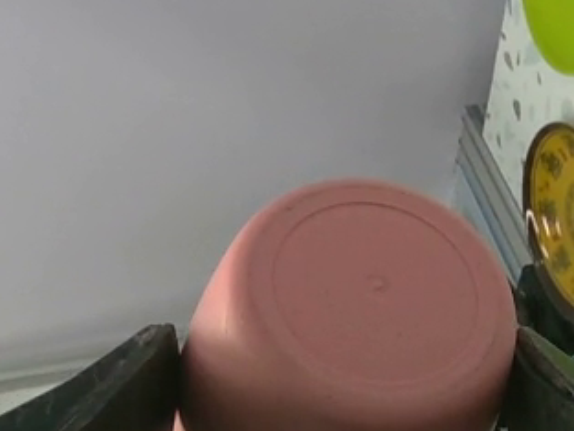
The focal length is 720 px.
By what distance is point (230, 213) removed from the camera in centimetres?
80.2

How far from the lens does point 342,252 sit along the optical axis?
0.124 metres

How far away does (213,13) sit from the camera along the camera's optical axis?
0.624 metres

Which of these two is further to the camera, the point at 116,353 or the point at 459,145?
the point at 459,145

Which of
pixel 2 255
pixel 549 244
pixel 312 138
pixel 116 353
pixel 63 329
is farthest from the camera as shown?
pixel 63 329

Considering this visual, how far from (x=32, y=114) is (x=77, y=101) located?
4.3cm

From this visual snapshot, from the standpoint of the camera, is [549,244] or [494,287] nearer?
[494,287]

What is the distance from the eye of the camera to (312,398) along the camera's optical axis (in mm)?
109

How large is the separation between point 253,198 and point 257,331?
2.229 ft

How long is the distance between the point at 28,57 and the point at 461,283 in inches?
22.93

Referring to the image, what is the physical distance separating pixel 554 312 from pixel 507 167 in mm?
152

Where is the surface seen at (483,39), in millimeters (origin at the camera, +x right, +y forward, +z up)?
(188, 682, 168)

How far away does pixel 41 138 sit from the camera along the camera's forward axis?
691 mm

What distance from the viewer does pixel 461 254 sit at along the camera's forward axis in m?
0.126

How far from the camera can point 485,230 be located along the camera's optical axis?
740 mm

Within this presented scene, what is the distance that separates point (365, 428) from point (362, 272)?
0.086ft

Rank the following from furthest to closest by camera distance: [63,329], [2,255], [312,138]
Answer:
[63,329]
[2,255]
[312,138]

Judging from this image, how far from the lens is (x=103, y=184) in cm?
74.3

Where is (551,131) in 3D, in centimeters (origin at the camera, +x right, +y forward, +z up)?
(19.9, 53.0, 6.4)

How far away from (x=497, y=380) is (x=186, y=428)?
58 mm

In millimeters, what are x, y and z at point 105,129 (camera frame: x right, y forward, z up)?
(-168, 695, 80)

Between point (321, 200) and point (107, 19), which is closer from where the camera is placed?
point (321, 200)

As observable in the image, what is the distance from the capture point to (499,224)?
69.5cm
